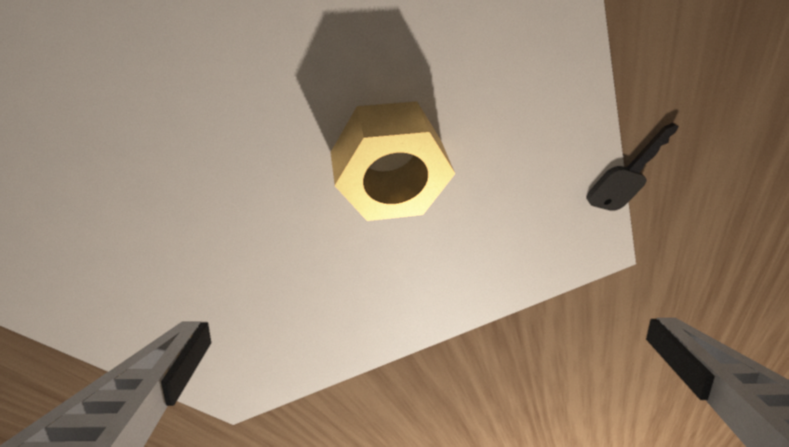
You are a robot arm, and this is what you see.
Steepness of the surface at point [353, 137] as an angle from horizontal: 90 degrees
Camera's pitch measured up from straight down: 46 degrees
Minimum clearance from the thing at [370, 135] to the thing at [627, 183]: 83 millimetres
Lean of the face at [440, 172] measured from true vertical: 90 degrees
